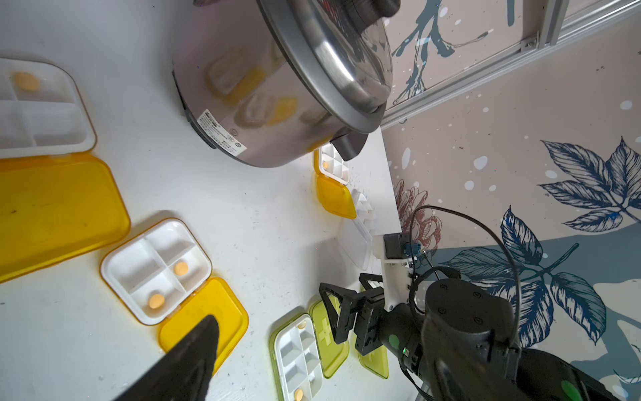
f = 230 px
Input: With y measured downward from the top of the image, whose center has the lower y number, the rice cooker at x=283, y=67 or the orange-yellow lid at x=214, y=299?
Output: the rice cooker
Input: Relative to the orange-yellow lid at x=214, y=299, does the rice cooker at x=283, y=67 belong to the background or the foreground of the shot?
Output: the foreground
